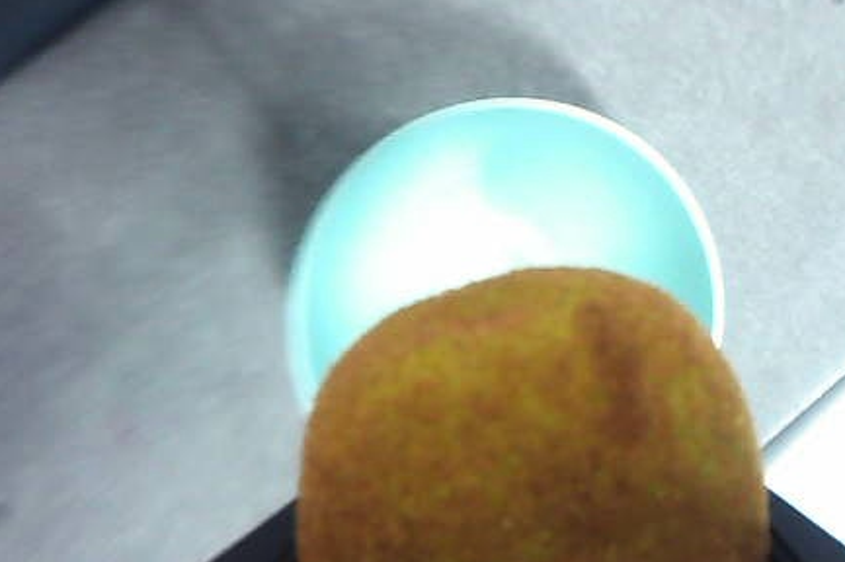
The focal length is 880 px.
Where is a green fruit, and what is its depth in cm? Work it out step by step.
Position in the image: (533, 531)
Edges: (299, 513), (765, 513)
Size in pixels = 765 - 299 = 466 px
Actual size ≈ 5.1 cm
Depth = focal length * actual size / size in pixels = 880 * 5.1 / 466 = 9.6 cm
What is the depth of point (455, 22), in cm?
29.5
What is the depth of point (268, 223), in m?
0.286
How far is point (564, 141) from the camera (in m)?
0.265
